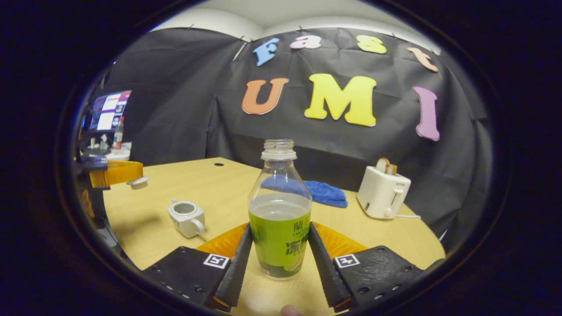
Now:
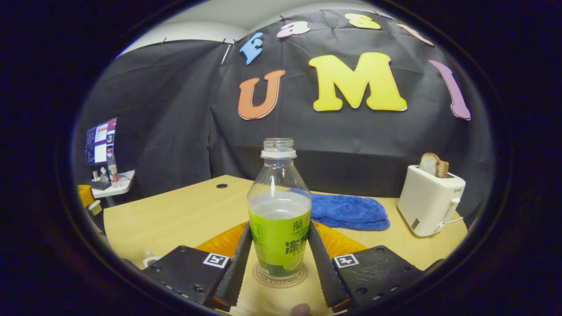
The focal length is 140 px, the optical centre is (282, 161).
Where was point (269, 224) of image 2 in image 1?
moved
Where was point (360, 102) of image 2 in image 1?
[340, 115]
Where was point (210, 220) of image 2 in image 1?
[211, 184]
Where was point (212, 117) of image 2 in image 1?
[215, 106]
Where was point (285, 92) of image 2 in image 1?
[285, 97]
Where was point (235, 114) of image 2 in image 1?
[239, 107]
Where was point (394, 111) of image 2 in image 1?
[364, 125]
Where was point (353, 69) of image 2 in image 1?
[342, 89]
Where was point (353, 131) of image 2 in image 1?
[330, 136]
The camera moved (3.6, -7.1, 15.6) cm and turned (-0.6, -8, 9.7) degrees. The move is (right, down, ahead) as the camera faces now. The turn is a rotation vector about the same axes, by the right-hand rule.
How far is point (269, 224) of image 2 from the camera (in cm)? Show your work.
Match in image 1: it moved, so can't triangulate
Depth: about 10.4 cm
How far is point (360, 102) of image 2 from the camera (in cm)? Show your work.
Match in image 1: (340, 115)
Lens distortion: too large to triangulate
Depth: about 41.5 cm
